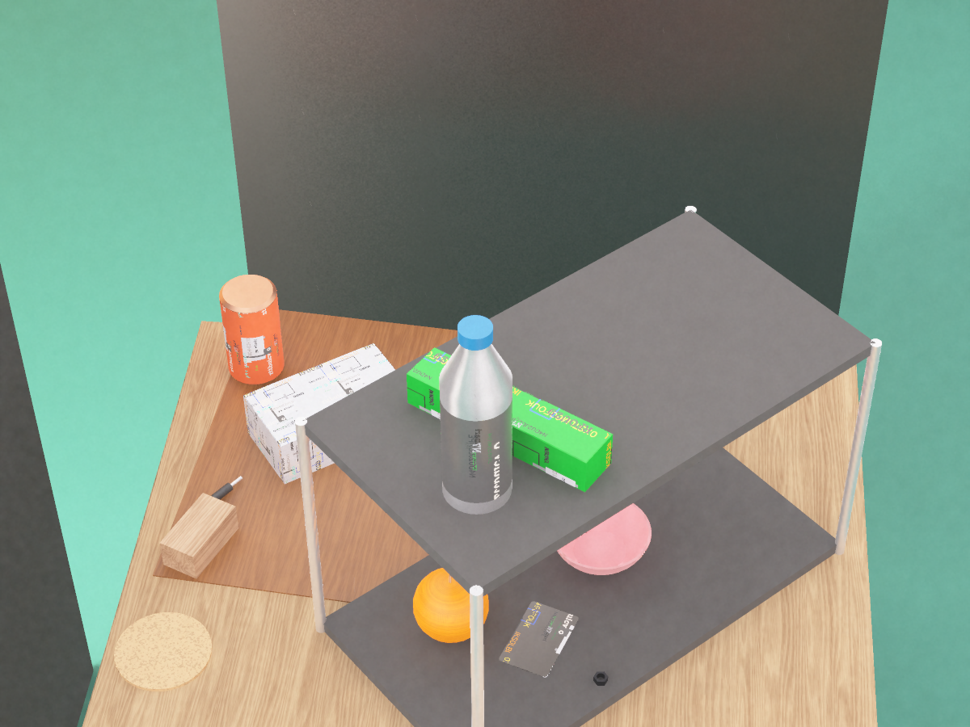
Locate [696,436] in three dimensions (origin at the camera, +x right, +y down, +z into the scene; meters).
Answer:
(0.197, 0.068, 1.848)

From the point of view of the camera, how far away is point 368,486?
1.805 m

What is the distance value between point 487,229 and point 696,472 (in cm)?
58.1

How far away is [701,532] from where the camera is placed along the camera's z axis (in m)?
2.153

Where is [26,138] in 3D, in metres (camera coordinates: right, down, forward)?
(-0.901, -0.442, 3.904)

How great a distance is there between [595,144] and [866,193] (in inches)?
53.40

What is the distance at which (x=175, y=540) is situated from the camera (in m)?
2.117

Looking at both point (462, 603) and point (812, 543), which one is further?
point (812, 543)

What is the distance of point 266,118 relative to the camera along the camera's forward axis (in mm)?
2564

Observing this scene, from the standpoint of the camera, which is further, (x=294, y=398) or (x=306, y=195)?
(x=306, y=195)

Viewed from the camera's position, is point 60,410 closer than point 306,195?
No

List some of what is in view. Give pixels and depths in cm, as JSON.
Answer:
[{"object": "block", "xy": [199, 535], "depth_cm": 212.2}, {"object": "plug", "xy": [225, 489], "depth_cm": 220.7}]

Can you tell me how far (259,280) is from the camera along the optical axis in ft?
7.513

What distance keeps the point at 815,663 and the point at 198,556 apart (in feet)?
2.152

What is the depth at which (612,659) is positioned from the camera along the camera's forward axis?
6.658 feet

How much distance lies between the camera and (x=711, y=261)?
202.8cm

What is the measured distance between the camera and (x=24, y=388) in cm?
253.4

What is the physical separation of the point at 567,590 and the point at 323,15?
807mm
